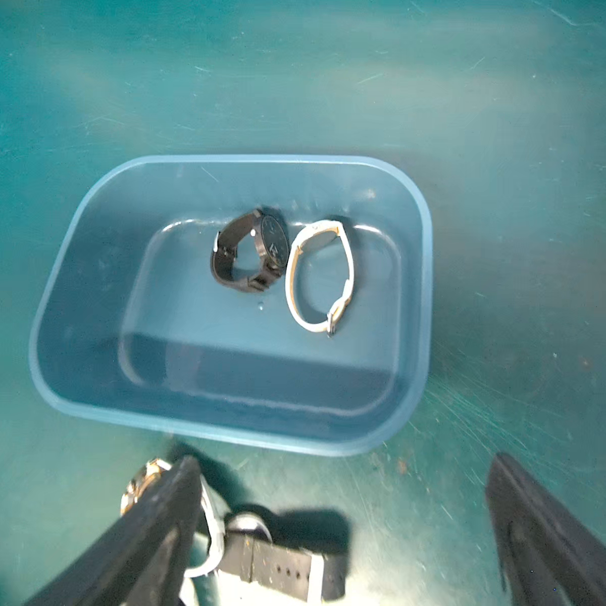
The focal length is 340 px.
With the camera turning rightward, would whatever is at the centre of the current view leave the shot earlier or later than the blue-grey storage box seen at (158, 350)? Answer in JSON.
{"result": "later"}

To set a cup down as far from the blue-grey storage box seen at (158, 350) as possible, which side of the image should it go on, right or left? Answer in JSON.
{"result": "right"}

